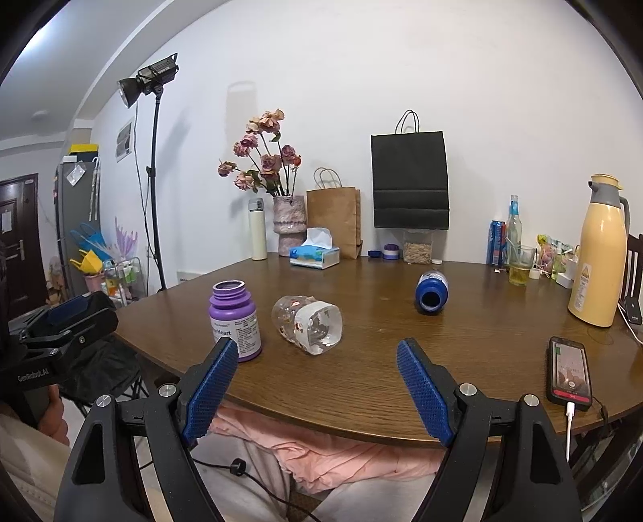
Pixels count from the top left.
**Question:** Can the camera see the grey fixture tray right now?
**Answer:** Nope

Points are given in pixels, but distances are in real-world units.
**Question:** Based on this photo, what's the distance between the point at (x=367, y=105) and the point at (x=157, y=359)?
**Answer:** 1.016 m

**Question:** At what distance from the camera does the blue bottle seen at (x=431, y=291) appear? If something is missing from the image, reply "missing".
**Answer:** 0.398 m

